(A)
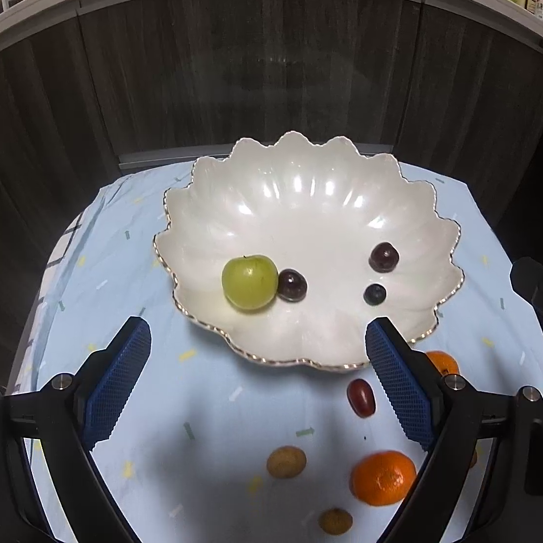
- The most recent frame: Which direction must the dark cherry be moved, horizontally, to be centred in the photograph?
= left
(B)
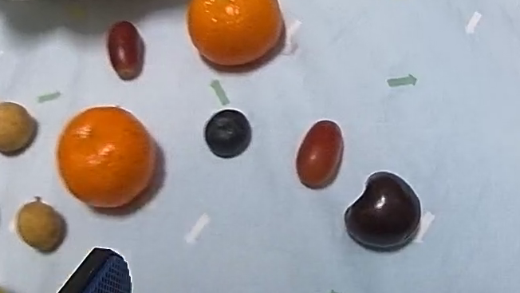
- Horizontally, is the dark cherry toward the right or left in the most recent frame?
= right
